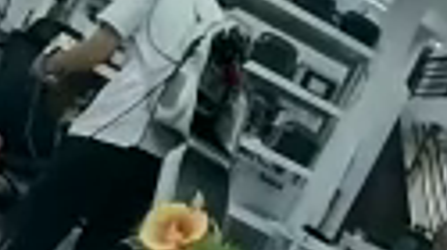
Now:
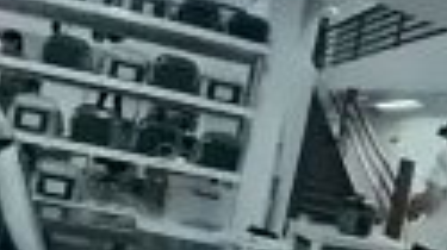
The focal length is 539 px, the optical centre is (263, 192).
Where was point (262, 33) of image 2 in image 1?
[372, 38]
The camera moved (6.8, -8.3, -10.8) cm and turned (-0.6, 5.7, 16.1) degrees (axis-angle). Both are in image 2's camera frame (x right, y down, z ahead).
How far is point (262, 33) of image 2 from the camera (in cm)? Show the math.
In image 1: (372, 38)
Lens distortion: too large to triangulate
Depth ≈ 378.8 cm
